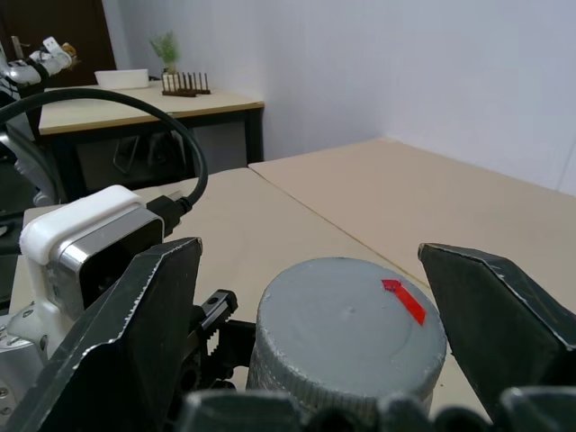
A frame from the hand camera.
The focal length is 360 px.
Question: i need the depth for the lid located at <348, 325>
I need it in centimetres. Tell me briefly.
Answer: Looks like 8.7 centimeters.

Question: What depth does the camera see pixel <169, 261> at? I need it in centimetres. Tell me briefly.
Answer: Maybe 7.8 centimeters.

Question: whats closer to the camera pixel <340, 369> or pixel <343, 219>
Tell me briefly.
Answer: Pixel <340, 369>, I think.

